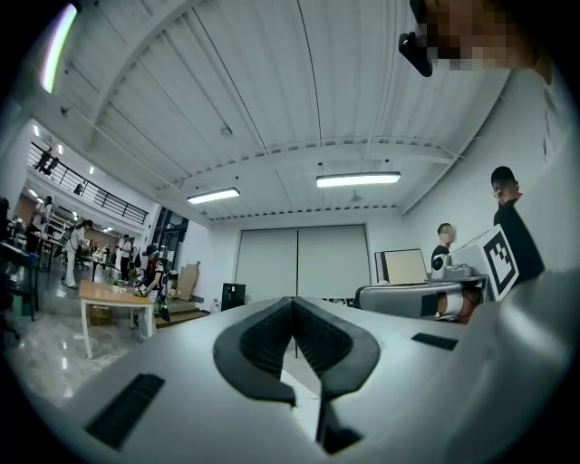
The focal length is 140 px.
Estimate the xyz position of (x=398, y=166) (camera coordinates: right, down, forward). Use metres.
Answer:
(1.792, -1.078, 1.811)

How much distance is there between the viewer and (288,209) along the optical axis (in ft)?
11.668

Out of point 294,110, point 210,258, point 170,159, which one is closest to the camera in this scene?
point 294,110

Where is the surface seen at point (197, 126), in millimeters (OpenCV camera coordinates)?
(-1186, -1330, 1285)

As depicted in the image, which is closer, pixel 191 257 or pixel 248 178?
pixel 248 178

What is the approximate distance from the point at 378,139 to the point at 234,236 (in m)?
4.139

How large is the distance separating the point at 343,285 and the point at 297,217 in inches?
83.68

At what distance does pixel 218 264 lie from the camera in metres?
3.845

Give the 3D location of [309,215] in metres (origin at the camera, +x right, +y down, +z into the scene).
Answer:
(0.514, -0.427, 3.684)

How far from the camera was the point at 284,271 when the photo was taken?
3545 mm

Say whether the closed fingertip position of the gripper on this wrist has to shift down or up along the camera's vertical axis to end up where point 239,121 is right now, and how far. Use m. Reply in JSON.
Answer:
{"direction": "up", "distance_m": 1.346}

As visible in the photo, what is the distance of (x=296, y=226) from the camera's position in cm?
370.8

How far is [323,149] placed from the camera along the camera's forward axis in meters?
1.655

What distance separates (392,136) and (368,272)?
2905 mm

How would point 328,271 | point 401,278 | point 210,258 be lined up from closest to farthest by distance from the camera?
point 401,278 → point 328,271 → point 210,258

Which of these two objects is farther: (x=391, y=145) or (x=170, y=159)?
(x=170, y=159)

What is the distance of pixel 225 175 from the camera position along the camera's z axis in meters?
2.049

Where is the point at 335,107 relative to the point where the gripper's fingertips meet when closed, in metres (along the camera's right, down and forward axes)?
(0.476, -1.379, 1.022)

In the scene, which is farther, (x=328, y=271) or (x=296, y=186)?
(x=328, y=271)

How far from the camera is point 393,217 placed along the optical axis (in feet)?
10.223

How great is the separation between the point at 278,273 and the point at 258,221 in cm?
160.7

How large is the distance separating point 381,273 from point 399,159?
2298 millimetres

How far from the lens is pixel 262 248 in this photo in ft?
12.748

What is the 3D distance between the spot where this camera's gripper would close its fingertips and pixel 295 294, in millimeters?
3548

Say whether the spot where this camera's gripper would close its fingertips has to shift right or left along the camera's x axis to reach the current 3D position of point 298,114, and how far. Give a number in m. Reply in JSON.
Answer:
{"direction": "right", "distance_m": 0.081}

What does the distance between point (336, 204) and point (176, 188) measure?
3.522 meters

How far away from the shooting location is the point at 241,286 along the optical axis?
10.121 feet
